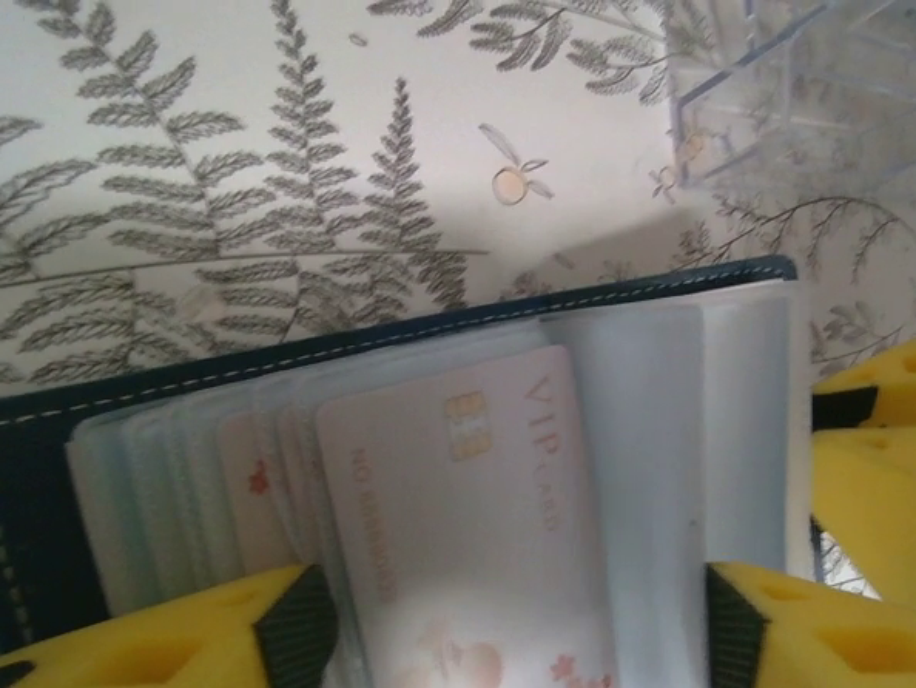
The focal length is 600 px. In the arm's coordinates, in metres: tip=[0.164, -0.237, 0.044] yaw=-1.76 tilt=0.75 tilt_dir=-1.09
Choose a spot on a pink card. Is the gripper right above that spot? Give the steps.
Pink card: at (464, 540)
Where the gripper would land: (473, 573)
Error right in the image ≈ -0.001 m
Error up in the image ≈ 0.006 m
Image right, in the arm's axes = (cos(yaw), sin(yaw)) = (cos(-1.76), sin(-1.76)) = (-0.188, -0.982)
Image up, in the arm's axes = (-sin(yaw), cos(yaw)) = (0.982, -0.188)
Move = error right · image right + error up · image up = -0.001 · (-0.188, -0.982) + 0.006 · (0.982, -0.188) = (0.006, 0.000) m
New position = tip + move = (0.164, -0.237) + (0.006, 0.000) = (0.170, -0.237) m
Distance to move = √(0.006² + 0.000²) = 0.006 m
Lined up (within 0.02 m)? 0.006 < 0.02, so yes
